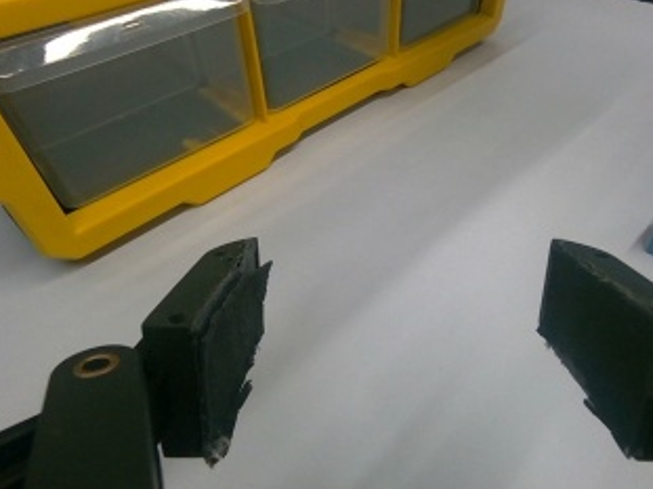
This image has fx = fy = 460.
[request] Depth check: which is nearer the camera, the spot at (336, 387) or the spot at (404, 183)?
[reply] the spot at (336, 387)
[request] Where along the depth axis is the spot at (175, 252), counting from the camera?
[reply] 24.9cm
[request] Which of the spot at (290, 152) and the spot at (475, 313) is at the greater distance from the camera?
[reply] the spot at (290, 152)
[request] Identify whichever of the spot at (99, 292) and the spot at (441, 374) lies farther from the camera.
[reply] the spot at (99, 292)
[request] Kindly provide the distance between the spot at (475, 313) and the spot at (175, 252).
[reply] 15.7cm
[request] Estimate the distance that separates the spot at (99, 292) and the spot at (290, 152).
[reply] 14.1cm
